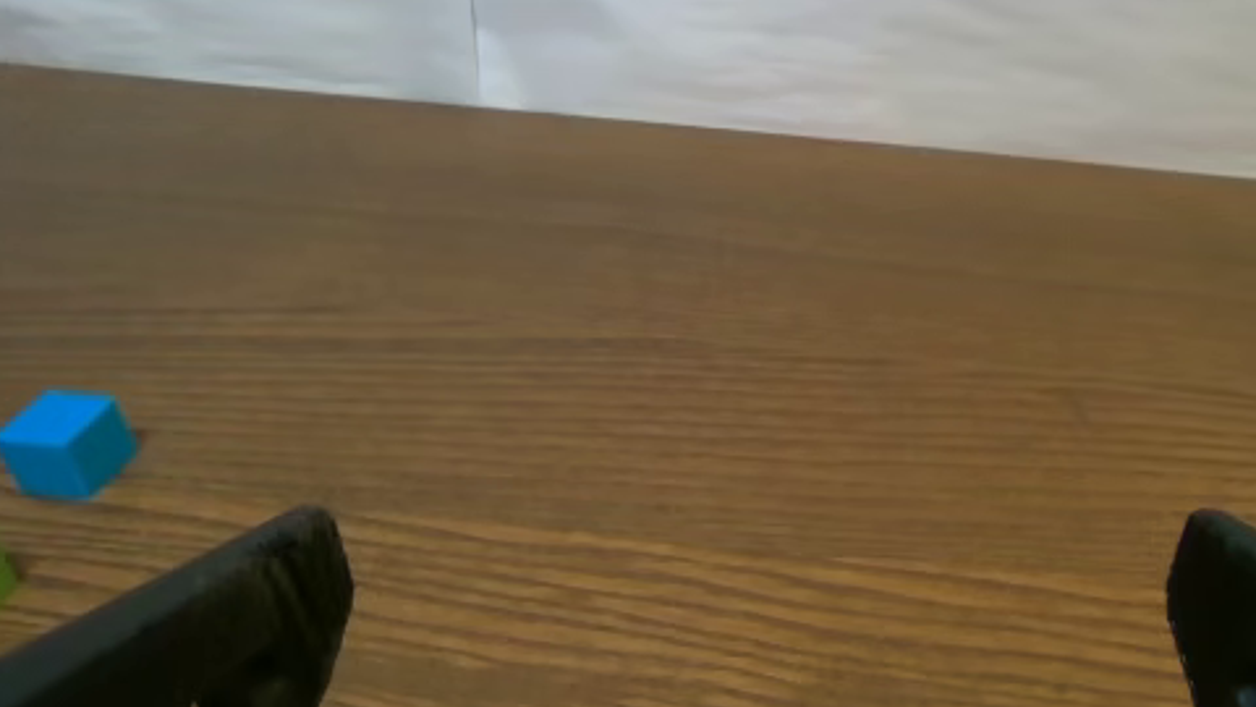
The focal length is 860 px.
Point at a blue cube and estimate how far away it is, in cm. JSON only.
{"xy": [61, 446], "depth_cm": 29.5}
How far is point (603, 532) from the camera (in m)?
0.31
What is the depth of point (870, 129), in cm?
61.9
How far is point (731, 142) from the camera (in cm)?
60.9
